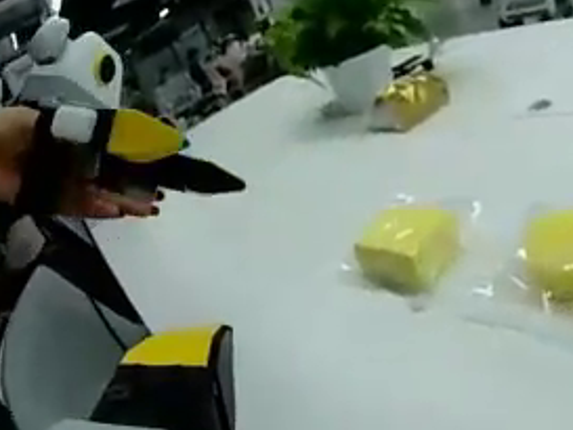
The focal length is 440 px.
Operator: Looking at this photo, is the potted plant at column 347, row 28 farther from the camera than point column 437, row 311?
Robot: yes
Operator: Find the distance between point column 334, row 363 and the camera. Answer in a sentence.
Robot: The distance between the lens and point column 334, row 363 is 37.1cm.
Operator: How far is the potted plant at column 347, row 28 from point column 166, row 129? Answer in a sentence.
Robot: The straight-line distance between the potted plant at column 347, row 28 and point column 166, row 129 is 70.1cm.
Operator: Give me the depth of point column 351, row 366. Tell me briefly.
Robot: The depth of point column 351, row 366 is 35.8cm.
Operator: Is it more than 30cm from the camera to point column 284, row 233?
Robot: yes
